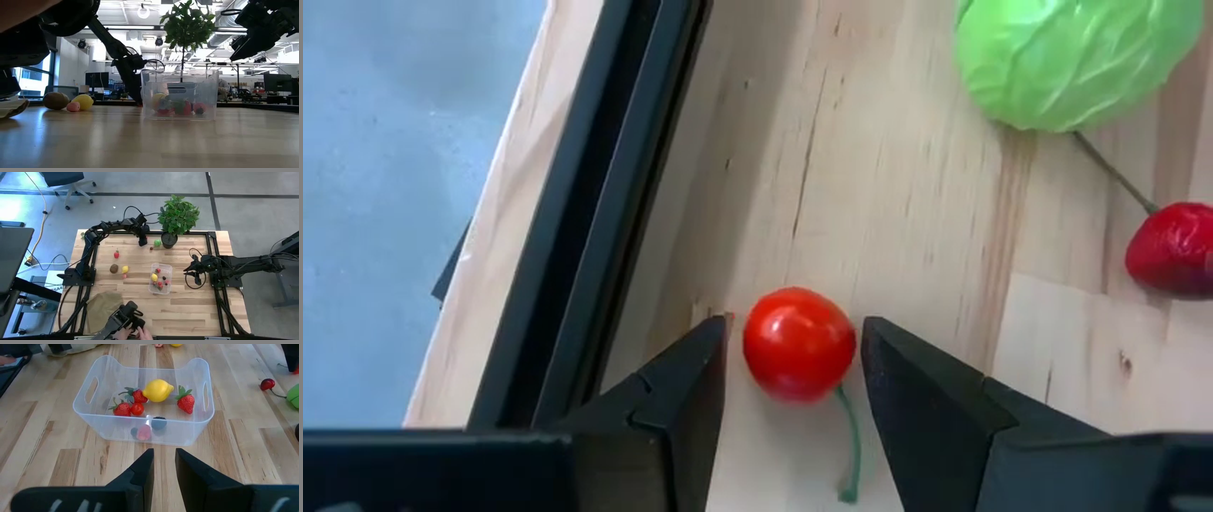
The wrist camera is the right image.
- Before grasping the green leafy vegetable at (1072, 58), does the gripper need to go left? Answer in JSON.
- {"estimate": false}
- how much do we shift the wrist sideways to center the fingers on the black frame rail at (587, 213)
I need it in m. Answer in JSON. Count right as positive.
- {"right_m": -0.048}
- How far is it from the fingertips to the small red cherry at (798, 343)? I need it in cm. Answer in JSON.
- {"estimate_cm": 1.4}
